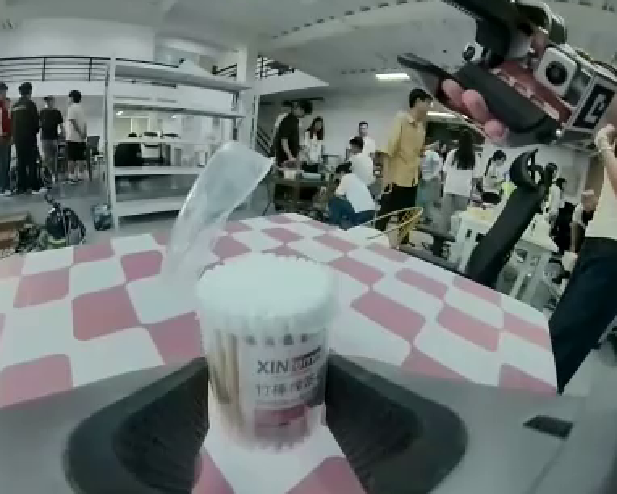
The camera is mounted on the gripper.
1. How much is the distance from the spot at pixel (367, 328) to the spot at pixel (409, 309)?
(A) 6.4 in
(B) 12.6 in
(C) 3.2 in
C
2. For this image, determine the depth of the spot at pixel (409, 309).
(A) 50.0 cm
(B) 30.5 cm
B
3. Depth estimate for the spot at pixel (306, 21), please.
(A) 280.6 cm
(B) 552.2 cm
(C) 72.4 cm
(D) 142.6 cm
A
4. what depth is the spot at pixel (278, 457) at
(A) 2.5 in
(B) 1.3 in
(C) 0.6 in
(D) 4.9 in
D
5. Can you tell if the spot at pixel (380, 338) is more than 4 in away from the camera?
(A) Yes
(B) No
A
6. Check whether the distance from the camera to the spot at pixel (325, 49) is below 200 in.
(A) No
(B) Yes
B
